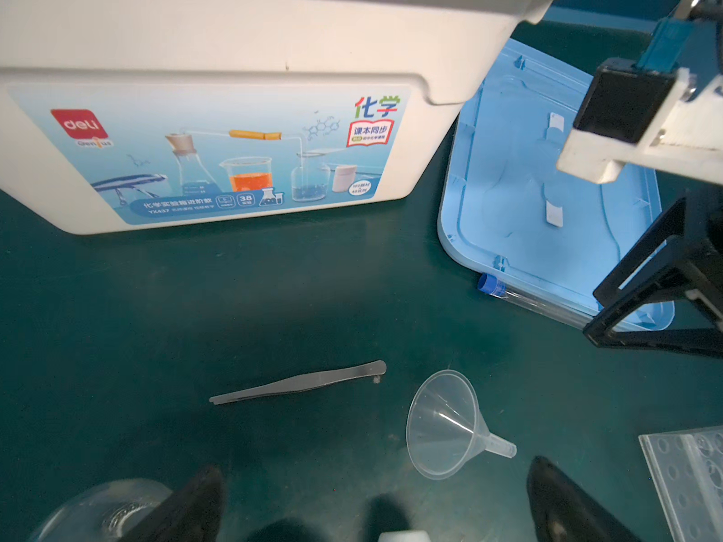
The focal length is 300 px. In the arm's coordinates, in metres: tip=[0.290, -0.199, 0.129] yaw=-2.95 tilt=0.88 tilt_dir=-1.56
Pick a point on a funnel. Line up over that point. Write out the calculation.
Funnel: at (449, 435)
Spot straight below the gripper: (330, 457)
Gap right in the picture ≈ 0.086 m
Gap up in the picture ≈ 0.013 m
Picture right, in the arm's axes = (cos(yaw), sin(yaw)) = (cos(-2.95), sin(-2.95)) = (-0.982, -0.190)
Picture up, in the arm's axes = (-sin(yaw), cos(yaw)) = (0.190, -0.982)
Move = gap right · picture right + gap up · picture up = 0.086 · (-0.982, -0.190) + 0.013 · (0.190, -0.982) = (-0.082, -0.029) m
New position = tip + move = (0.290, -0.199) + (-0.082, -0.029) = (0.208, -0.228) m
Length of the move = √((-0.082)² + (-0.029)²) = 0.087 m
Lined up already (within 0.02 m)? 0.087 ≥ 0.02, so no
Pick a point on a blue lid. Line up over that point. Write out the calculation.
Blue lid: at (534, 226)
Spot straight below the gripper: (330, 457)
Gap right in the picture ≈ 0.193 m
Gap up in the picture ≈ 0.192 m
Picture right, in the arm's axes = (cos(yaw), sin(yaw)) = (cos(-2.95), sin(-2.95)) = (-0.982, -0.190)
Picture up, in the arm's axes = (-sin(yaw), cos(yaw)) = (0.190, -0.982)
Move = gap right · picture right + gap up · picture up = 0.193 · (-0.982, -0.190) + 0.192 · (0.190, -0.982) = (-0.153, -0.225) m
New position = tip + move = (0.290, -0.199) + (-0.153, -0.225) = (0.137, -0.424) m
Length of the move = √((-0.153)² + (-0.225)²) = 0.272 m
Lined up already (within 0.02 m)? 0.272 ≥ 0.02, so no
